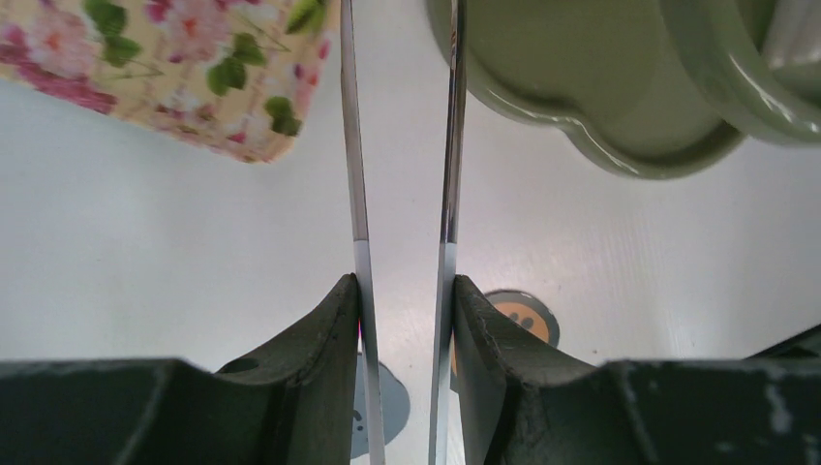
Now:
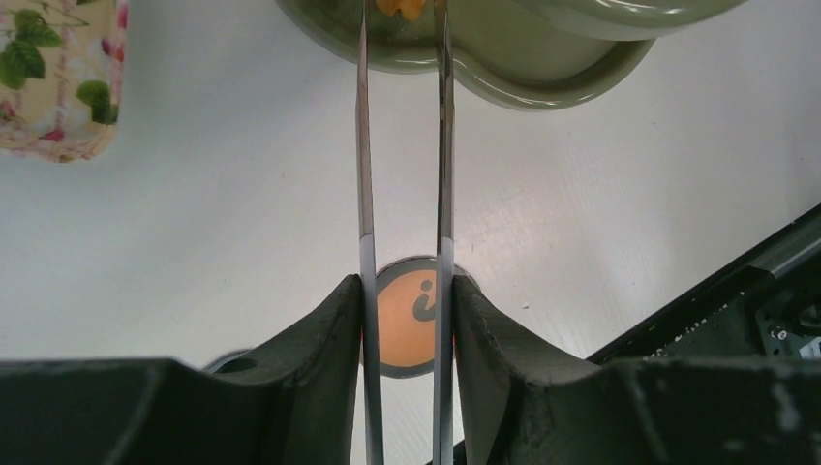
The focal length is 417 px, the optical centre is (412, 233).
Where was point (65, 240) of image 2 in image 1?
[219, 227]
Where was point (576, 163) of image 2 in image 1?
[661, 228]
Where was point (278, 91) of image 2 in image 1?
[425, 127]
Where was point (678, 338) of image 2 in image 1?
hidden
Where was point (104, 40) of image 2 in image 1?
[298, 65]
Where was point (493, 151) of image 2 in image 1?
[592, 207]
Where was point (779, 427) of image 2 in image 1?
on the gripper
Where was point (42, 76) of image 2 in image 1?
[242, 87]
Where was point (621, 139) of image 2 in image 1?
[703, 213]
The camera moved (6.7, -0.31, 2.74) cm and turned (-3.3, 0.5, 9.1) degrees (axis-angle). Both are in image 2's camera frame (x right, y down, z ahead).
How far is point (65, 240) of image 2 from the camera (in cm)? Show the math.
Match in image 1: (219, 227)
Lens distortion: small
Without the rotation = (219, 227) rotated by (3.3, -0.5, -9.1) degrees = (214, 234)
Disparity in x = 214 - 65 = 149 px
Pixels from centre = 214 - 412 = -198 px
Depth = (focal length * move right - pixels from centre * move ahead) / disparity = (417 * 6.7 - (-198) * 2.74) / 149 = (2793.9 - (-542.52)) / 149 = 3336.42 / 149 = 22.4 cm
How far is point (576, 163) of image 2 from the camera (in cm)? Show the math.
Match in image 1: (661, 228)
Lens distortion: small
Without the rotation = (661, 228) rotated by (3.3, -0.5, -9.1) degrees = (652, 165)
Disparity in x = 652 - 576 = 76 px
Pixels from centre = 652 - 412 = 240 px
Depth = (focal length * move right - pixels from centre * move ahead) / disparity = (417 * 6.7 - 240 * 2.74) / 76 = (2793.9 - 657.6) / 76 = 2136.3 / 76 = 28.1 cm
